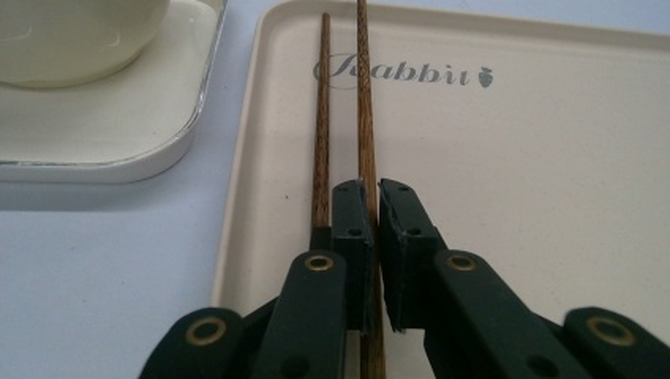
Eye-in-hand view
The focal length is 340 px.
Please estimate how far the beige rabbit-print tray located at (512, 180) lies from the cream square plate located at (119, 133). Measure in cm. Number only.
16.4
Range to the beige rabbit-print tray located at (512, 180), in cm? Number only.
14.8
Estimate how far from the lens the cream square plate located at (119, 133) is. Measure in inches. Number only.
5.3
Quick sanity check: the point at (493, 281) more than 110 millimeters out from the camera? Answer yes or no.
no
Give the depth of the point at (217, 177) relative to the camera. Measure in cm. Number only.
13.2
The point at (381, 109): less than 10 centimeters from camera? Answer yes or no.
no
